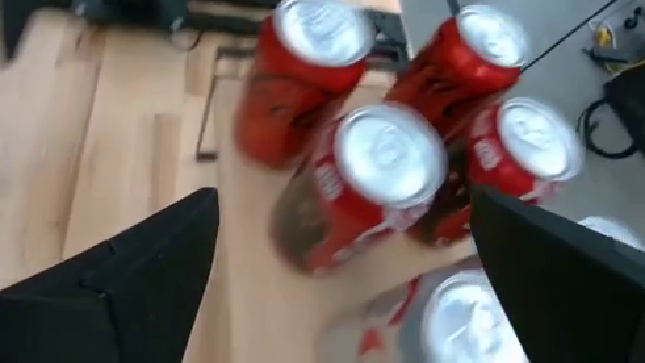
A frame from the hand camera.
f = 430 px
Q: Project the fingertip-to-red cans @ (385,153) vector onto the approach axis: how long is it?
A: approx. 88 mm
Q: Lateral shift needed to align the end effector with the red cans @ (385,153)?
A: right: 25 mm
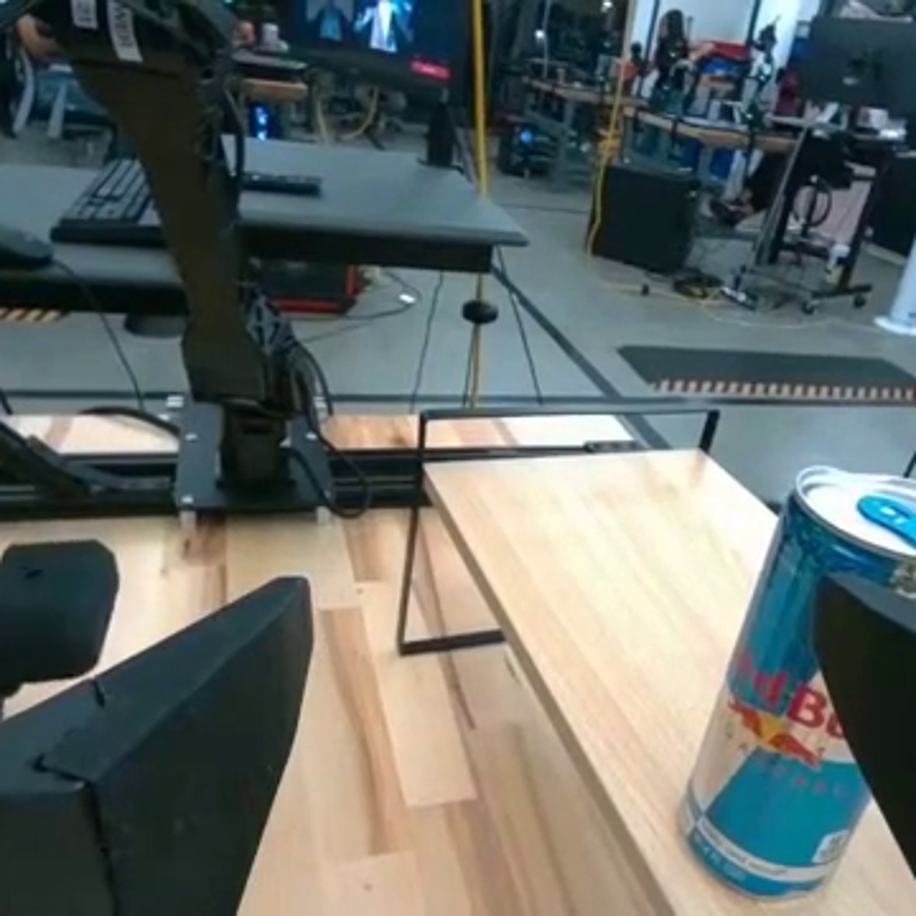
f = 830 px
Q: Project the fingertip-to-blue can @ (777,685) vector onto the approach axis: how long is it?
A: approx. 103 mm
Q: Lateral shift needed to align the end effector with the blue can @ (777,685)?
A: right: 70 mm
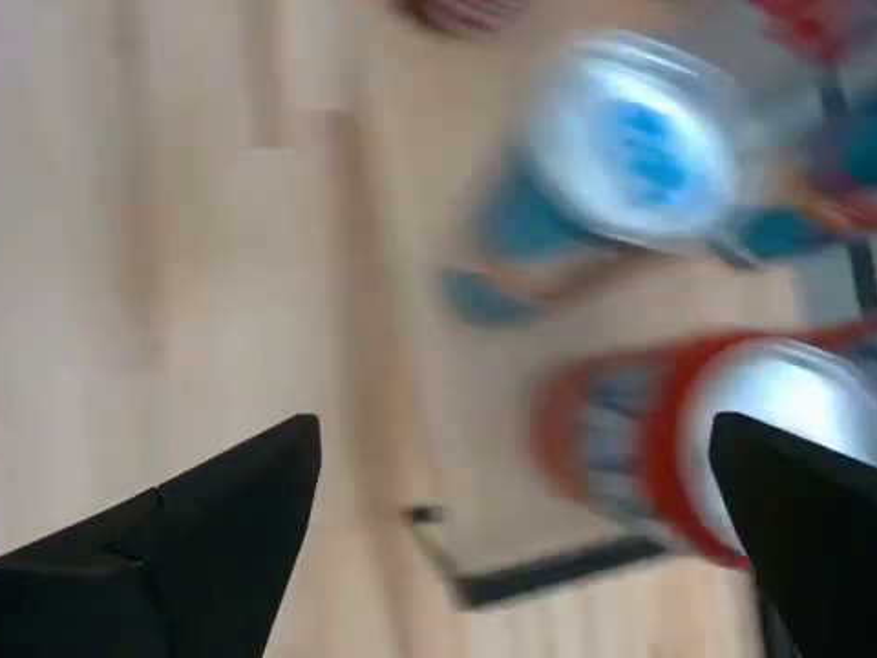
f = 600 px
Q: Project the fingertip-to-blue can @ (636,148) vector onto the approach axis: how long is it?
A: approx. 42 mm
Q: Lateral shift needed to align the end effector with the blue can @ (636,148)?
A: right: 27 mm
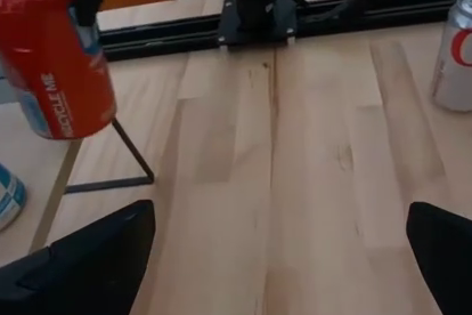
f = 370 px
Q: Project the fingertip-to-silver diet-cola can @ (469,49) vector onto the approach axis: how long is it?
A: approx. 280 mm
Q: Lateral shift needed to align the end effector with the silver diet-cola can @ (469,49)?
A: right: 204 mm
